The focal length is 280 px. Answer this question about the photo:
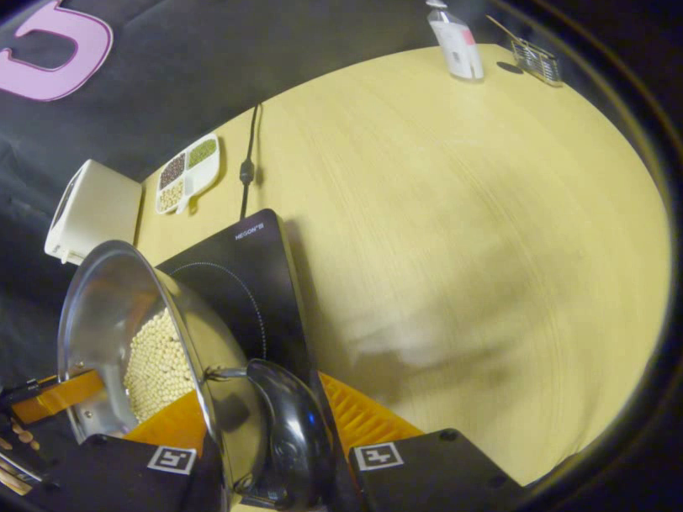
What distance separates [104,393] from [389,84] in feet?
2.152

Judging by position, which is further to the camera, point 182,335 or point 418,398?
point 418,398

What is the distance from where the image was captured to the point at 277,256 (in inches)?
9.36

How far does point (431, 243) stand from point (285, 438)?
22.3 centimetres

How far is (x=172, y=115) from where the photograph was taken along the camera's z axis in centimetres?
39.2

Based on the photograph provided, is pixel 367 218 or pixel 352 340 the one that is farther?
pixel 367 218

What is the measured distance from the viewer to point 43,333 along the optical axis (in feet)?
1.123

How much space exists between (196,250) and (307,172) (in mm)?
181

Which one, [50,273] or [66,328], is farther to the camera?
[50,273]

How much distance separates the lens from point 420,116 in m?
0.318

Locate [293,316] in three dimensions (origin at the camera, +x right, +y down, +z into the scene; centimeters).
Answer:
(-3.8, 5.6, 21.1)

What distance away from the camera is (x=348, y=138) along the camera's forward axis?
1.119ft

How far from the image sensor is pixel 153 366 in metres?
0.197

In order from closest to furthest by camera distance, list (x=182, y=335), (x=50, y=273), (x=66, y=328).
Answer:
(x=182, y=335)
(x=66, y=328)
(x=50, y=273)

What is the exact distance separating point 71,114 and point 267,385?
0.623 metres

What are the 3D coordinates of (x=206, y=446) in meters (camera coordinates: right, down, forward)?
(-0.042, 0.078, 0.064)

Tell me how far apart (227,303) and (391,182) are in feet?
0.745

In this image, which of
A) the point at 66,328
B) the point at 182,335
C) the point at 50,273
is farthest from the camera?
the point at 50,273

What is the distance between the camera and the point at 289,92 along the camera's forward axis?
0.442 m

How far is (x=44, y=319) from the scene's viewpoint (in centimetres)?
35.9

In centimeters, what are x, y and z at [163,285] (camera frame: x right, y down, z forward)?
(-8.8, 1.7, 11.3)

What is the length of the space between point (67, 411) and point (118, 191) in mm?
489

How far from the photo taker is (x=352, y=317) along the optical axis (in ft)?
0.823
